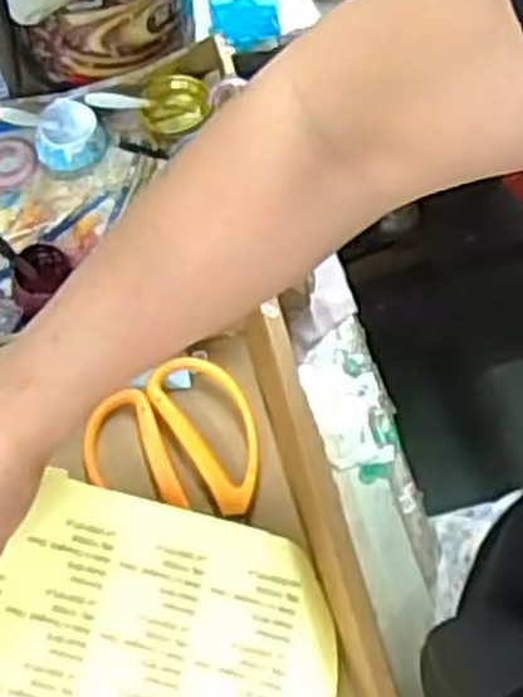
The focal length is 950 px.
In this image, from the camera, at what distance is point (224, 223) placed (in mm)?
359

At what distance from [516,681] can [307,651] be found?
186 mm

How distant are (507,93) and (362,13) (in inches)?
2.68

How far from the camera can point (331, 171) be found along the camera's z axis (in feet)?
1.144

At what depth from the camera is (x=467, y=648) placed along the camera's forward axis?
36.7cm

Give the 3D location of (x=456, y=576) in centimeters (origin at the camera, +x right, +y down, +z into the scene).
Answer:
(9.8, 11.2, 51.6)

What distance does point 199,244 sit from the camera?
36.8 centimetres

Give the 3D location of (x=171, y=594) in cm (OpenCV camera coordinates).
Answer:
(-4.8, 12.4, 51.6)

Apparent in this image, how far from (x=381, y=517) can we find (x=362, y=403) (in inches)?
2.60

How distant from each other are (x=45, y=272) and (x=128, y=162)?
10.0 cm

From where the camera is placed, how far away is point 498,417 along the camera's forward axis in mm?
1358

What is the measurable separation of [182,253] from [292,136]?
0.222ft

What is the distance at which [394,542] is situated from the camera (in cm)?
56.1

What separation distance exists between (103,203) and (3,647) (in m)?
0.273

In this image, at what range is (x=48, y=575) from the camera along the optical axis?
0.512 metres

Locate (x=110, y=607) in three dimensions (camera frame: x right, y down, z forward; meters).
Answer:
(-0.079, 0.130, 0.515)

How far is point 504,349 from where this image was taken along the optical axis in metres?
1.369

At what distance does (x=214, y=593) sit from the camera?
515mm
